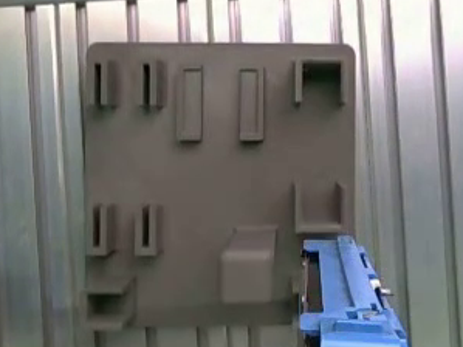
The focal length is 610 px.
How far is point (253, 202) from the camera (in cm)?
46.8
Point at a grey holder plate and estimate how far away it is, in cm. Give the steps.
Pixel: (222, 180)
Edge pixels: (219, 44), (219, 324)
Size in the image = 324 - 44 = 280 px
True size ≈ 21.5 cm
Distance = focal length · true size / size in the image = 610 · 21.5 / 280 = 46.8 cm
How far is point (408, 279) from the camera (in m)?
0.484
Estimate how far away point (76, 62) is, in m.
0.474
